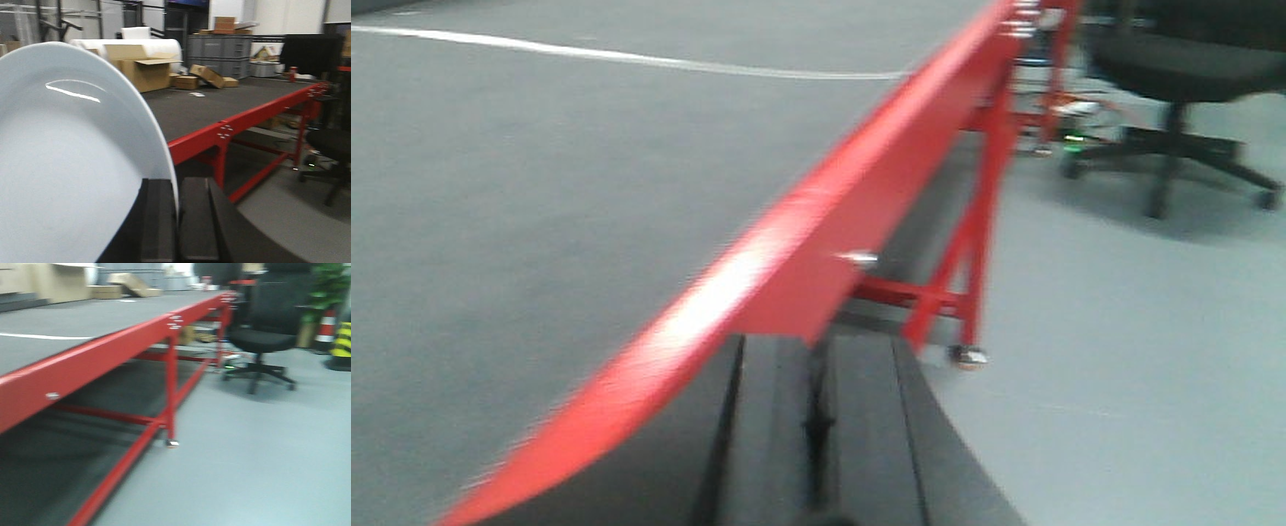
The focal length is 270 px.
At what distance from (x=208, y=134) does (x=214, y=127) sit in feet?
0.155

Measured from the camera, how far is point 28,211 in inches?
6.58

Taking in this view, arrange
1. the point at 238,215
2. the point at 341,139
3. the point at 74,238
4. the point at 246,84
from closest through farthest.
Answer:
the point at 238,215
the point at 74,238
the point at 341,139
the point at 246,84

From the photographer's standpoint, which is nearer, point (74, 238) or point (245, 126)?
point (74, 238)

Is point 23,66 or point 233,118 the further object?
point 233,118

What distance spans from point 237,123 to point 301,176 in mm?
1198

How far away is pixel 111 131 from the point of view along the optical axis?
0.532 ft

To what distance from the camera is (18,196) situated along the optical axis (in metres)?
0.170

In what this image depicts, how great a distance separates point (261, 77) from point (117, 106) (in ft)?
9.275

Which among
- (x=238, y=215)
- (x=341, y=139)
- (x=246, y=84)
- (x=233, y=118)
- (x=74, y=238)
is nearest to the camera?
(x=238, y=215)

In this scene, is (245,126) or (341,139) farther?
(341,139)

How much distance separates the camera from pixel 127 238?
3.14 inches

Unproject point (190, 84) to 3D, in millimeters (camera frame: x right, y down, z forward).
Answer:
(122, -301, 2156)

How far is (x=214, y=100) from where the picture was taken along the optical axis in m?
1.774

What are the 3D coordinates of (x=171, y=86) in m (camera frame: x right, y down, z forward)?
(-0.037, -0.301, 2.292)

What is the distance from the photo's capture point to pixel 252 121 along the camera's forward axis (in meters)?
1.518

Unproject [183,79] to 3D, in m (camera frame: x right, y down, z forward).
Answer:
(0.066, -0.340, 2.155)

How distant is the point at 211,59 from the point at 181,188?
2.780m

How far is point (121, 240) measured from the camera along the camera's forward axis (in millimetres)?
78

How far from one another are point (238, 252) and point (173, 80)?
222.9 cm

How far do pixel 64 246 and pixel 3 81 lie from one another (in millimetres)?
113

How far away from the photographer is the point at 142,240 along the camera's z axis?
0.079m

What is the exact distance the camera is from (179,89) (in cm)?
215.6
